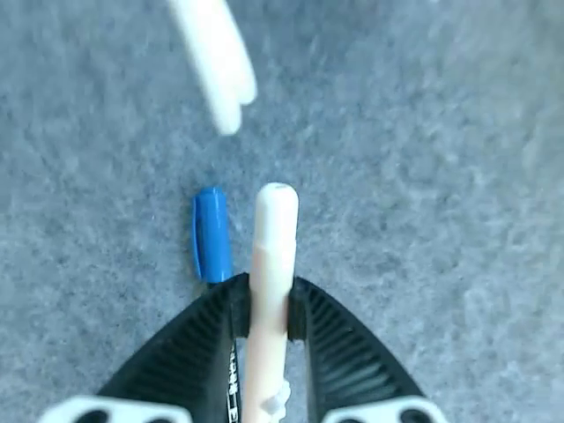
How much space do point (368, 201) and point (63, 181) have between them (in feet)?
0.447

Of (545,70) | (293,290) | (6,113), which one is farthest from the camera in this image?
(545,70)

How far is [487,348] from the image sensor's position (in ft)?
0.667

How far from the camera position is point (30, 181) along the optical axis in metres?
0.169

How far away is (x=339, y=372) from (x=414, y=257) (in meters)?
0.118

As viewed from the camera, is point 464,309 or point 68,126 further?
point 464,309

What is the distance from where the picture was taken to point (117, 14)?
16.8 cm

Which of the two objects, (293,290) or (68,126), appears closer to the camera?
(293,290)

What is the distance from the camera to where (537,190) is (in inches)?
7.87

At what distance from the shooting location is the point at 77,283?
0.575ft

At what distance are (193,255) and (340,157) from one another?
0.265 ft

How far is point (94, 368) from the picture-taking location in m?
0.179

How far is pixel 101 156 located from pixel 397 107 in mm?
135

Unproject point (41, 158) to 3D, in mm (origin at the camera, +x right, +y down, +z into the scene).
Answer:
(-106, -23, 169)

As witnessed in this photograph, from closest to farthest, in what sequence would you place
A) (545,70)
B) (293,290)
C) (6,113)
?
(293,290) → (6,113) → (545,70)

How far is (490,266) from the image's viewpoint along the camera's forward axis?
200 millimetres

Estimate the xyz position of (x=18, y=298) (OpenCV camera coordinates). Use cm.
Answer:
(-11.9, 3.7, 17.2)

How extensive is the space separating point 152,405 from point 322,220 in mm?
123

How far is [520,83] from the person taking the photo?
0.194 meters

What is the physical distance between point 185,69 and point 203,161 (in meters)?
0.040

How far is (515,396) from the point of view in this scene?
0.682ft

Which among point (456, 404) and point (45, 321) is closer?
point (45, 321)

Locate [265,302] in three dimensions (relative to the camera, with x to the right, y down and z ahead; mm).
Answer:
(-8, 27, 118)
